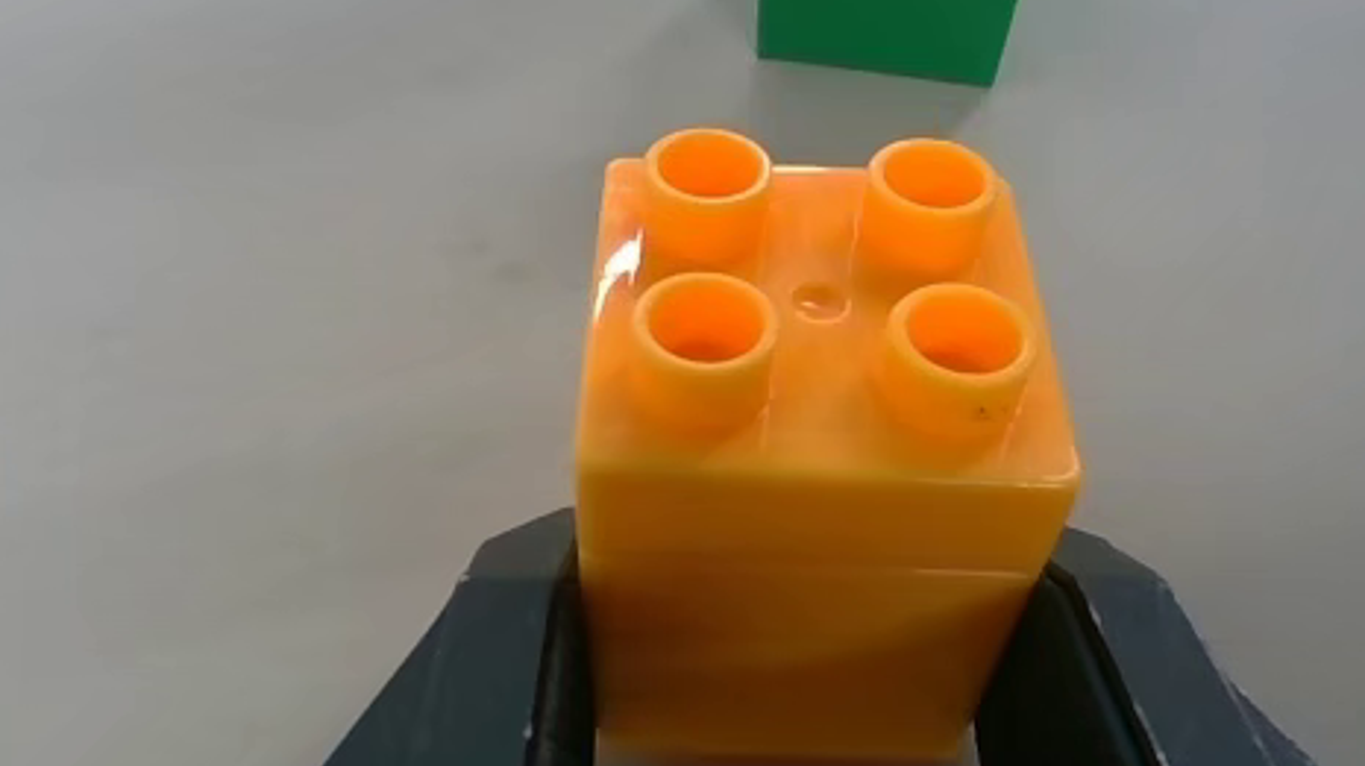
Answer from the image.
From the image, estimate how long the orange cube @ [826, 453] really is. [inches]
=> 1.8 inches
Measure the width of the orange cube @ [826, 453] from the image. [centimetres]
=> 3.2 centimetres
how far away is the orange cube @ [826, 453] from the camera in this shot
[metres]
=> 0.076 metres
